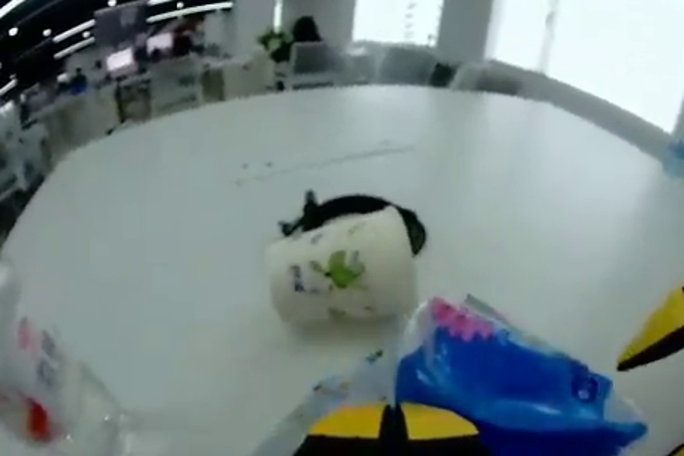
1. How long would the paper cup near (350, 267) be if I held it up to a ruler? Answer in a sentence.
My estimate is 8.3 cm.
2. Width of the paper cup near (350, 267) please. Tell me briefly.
Looks like 5.8 cm.
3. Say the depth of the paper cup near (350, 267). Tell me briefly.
About 17.1 cm from the camera.
